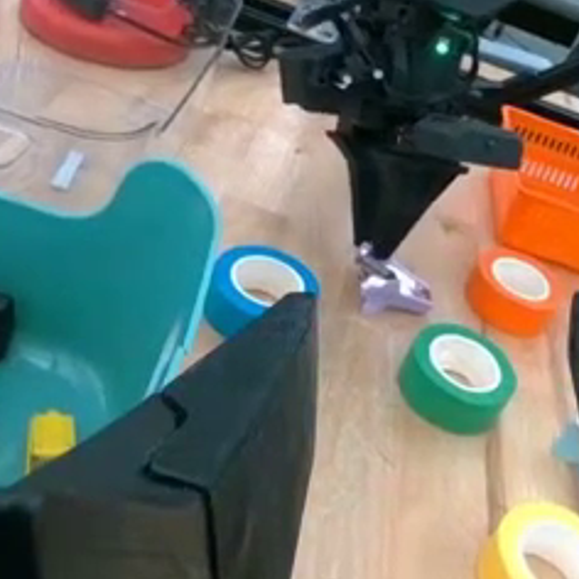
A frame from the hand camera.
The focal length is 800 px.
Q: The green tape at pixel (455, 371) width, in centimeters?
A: approximately 5.8 cm
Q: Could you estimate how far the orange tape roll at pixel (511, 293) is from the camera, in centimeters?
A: approximately 52.0 cm
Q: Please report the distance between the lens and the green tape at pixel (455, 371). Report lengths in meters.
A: approximately 0.437 m
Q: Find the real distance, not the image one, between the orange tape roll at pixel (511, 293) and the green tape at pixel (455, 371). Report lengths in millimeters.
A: approximately 99 mm
